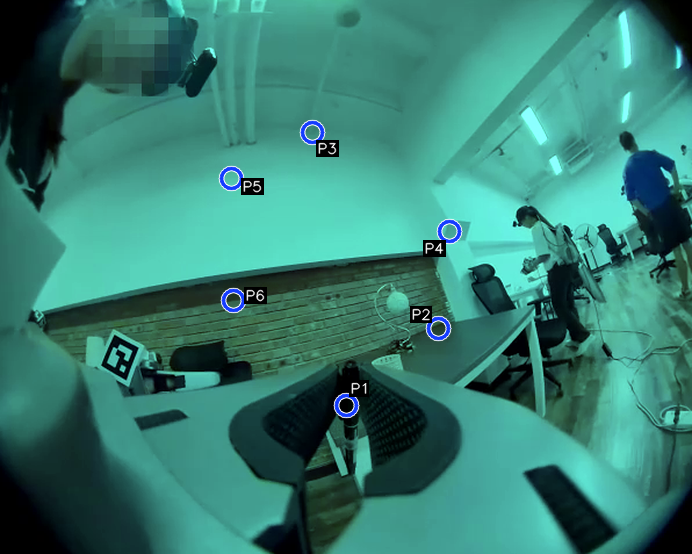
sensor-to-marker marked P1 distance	10 cm
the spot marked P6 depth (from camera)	107 cm
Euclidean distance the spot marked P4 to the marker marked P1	183 cm
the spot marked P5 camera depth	124 cm
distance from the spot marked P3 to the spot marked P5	117 cm
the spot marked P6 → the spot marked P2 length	153 cm
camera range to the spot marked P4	153 cm
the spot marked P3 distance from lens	175 cm
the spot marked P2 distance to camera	127 cm
